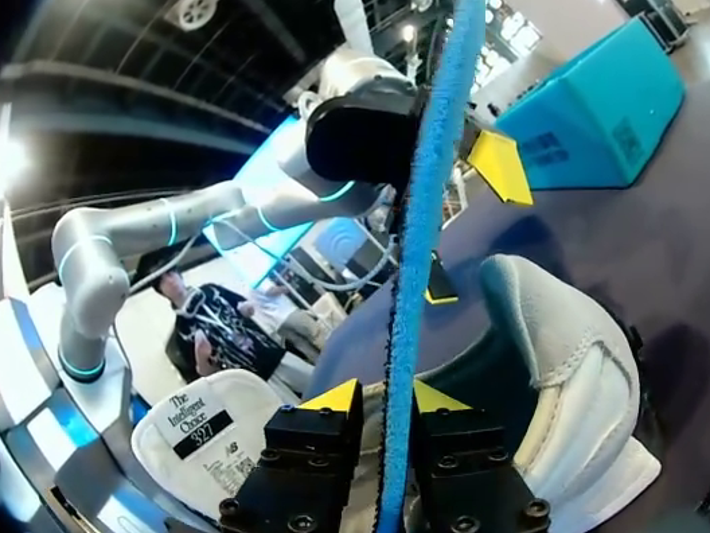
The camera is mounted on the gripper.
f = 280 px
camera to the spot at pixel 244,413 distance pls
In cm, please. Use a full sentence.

Along the camera's viewing axis, the spot at pixel 244,413 is 12.4 cm out.

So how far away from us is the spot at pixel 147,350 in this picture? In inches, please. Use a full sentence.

Seen from the camera, the spot at pixel 147,350 lies at a depth of 94.5 in.

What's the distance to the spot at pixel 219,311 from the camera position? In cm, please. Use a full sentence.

The spot at pixel 219,311 is at a depth of 152.9 cm.

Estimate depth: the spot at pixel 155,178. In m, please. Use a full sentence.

From where the picture was taken, the spot at pixel 155,178 is about 4.347 m away.

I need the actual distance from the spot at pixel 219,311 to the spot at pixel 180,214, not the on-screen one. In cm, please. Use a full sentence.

The 3D distance between the spot at pixel 219,311 and the spot at pixel 180,214 comes to 117.6 cm.

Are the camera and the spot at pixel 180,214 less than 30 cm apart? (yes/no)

No

